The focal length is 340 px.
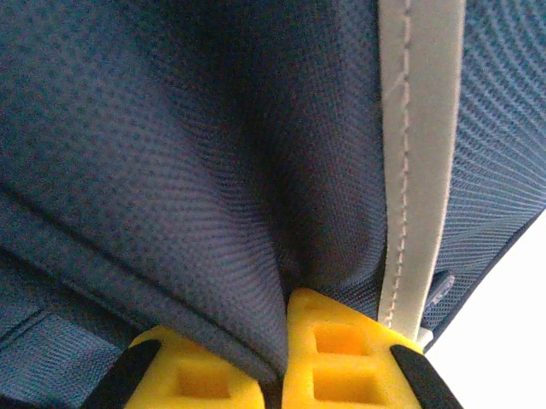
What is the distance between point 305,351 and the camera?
0.06 meters

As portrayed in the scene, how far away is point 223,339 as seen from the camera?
52mm

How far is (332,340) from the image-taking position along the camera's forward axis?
2.79 inches

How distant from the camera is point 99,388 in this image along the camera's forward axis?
0.166ft

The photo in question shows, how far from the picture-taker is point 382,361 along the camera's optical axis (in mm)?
58

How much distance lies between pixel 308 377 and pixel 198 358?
1.9 centimetres

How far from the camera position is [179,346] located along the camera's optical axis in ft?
0.20

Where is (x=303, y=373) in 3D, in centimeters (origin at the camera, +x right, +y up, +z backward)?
(0.5, -2.8, -5.5)

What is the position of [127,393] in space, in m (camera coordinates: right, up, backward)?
(-0.022, -0.029, -0.050)

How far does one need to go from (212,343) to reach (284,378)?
1.4 cm

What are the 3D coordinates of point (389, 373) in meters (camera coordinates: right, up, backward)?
(0.020, -0.028, -0.055)

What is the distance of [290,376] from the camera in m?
0.06

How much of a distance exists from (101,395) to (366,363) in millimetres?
42

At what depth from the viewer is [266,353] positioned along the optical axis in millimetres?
55

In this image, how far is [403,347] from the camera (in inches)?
2.45
